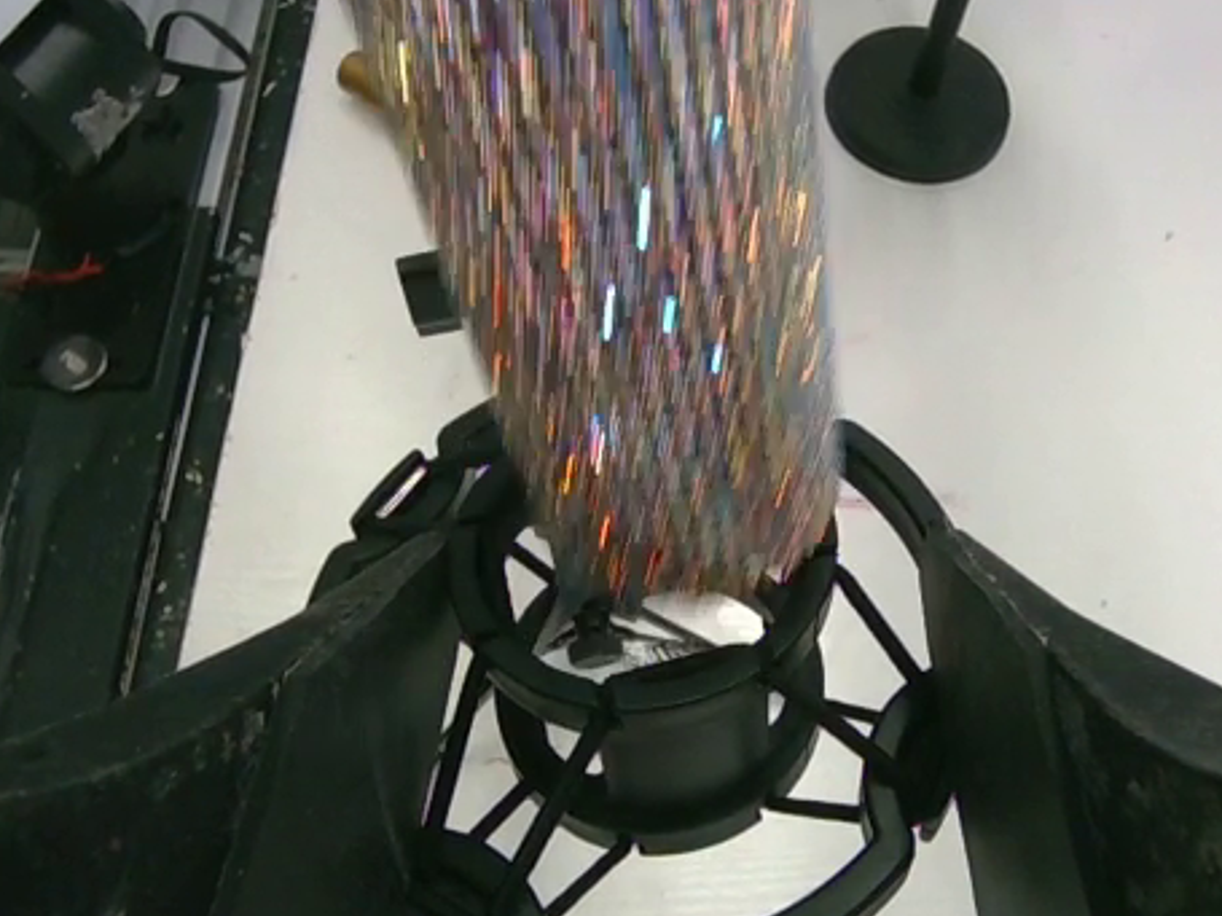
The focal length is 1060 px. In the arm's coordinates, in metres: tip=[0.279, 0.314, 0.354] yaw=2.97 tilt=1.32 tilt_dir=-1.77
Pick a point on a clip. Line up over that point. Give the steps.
Clip: at (648, 804)
Going straight down, the gripper lands at: (692, 558)
Offset right in the image ≈ -0.005 m
Offset up in the image ≈ -0.031 m
Image right, in the arm's axes = (cos(yaw), sin(yaw)) = (cos(2.97), sin(2.97)) = (-0.985, 0.171)
Image up, in the arm's axes = (-sin(yaw), cos(yaw)) = (-0.171, -0.985)
Move = offset right × image right + offset up × image up = -0.005 × (-0.985, 0.171) + (-0.031) × (-0.171, -0.985) = (0.010, 0.030) m
Target = tip + move = (0.279, 0.314) + (0.010, 0.030) = (0.289, 0.344) m
Length of the move = √(0.010² + 0.030²) = 0.032 m
Lined up before the move (within 0.02 m)? 0.032 ≥ 0.02, so no
